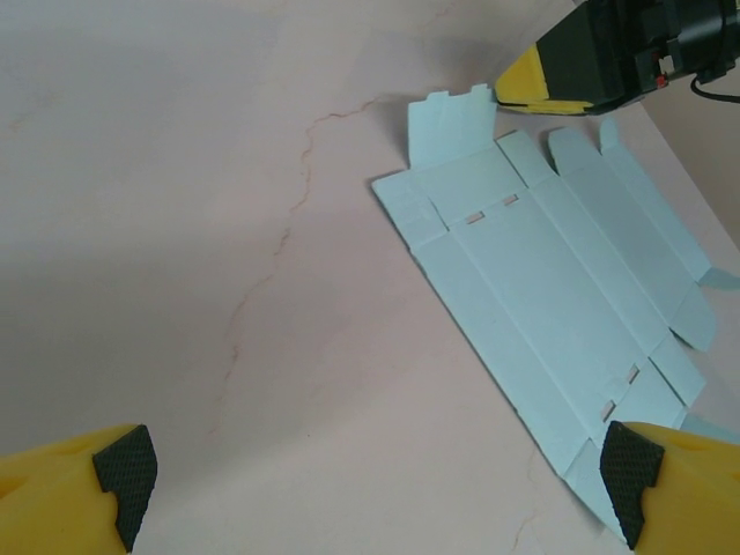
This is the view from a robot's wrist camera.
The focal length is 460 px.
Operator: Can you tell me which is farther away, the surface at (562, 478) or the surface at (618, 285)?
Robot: surface at (618, 285)
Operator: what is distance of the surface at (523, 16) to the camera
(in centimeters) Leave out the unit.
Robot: 48.2
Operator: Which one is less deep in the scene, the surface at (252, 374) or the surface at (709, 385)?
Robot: surface at (252, 374)
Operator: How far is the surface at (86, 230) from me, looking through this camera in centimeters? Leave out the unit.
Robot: 17.8
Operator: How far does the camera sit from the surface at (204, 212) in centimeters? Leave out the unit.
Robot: 20.6
